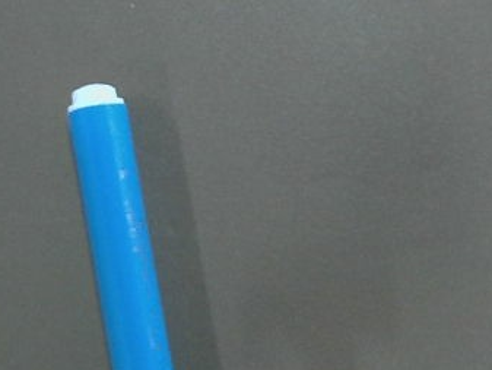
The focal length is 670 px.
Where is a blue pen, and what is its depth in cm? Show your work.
Pixel: (101, 135)
Opposite edges: (96, 283), (155, 272)
Size in the image = √((155 - 96)² + (283 - 272)²) = 60 px
True size ≈ 1.5 cm
Distance = focal length · true size / size in the image = 670 · 1.5 / 60 = 16.8 cm
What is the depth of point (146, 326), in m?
0.165
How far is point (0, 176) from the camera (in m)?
0.189
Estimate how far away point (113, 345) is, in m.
0.166
